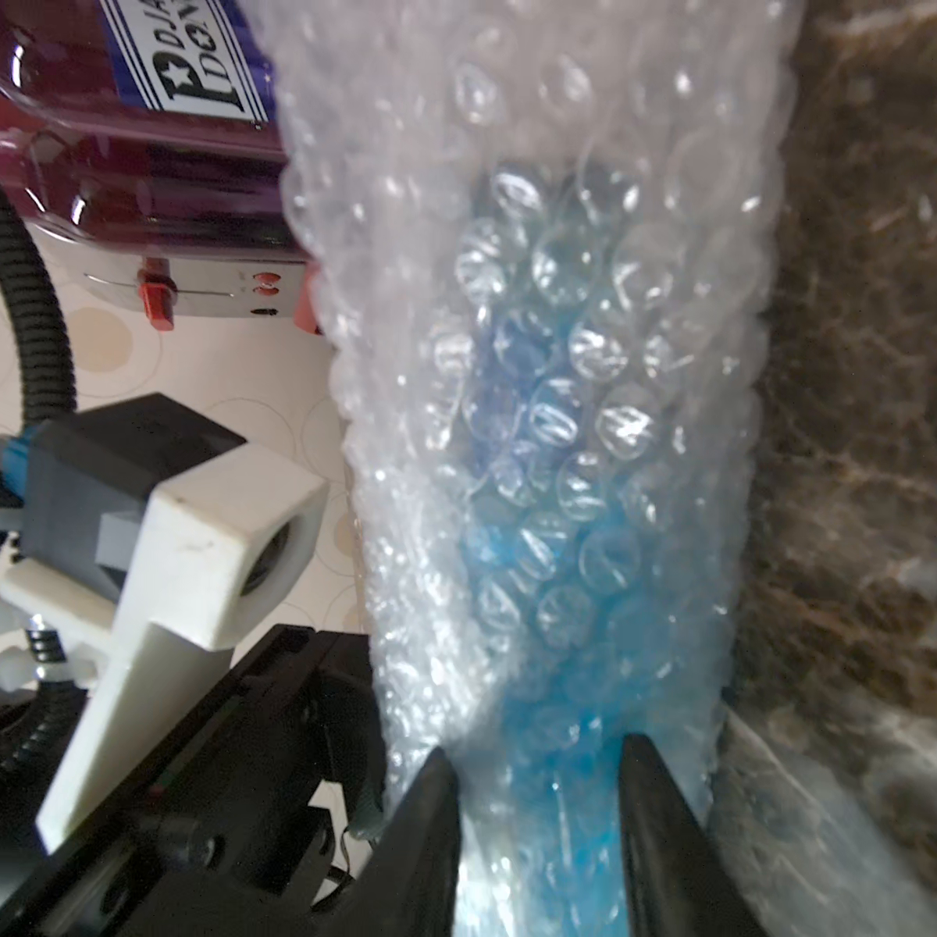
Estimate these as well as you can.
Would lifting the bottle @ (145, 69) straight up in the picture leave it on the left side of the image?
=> yes
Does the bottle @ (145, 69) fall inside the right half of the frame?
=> no
